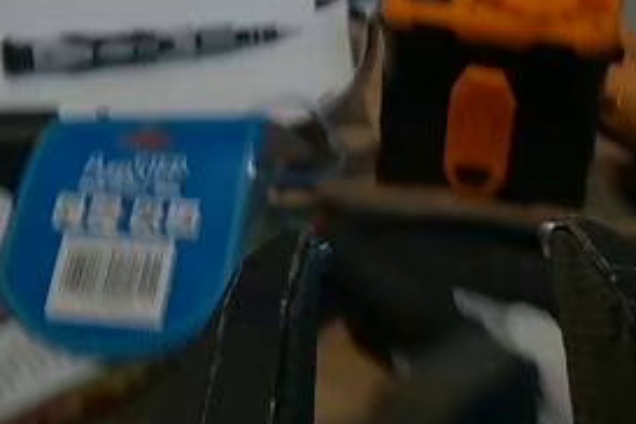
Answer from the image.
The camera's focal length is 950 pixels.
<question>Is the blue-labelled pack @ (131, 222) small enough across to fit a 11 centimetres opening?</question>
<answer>Yes.</answer>
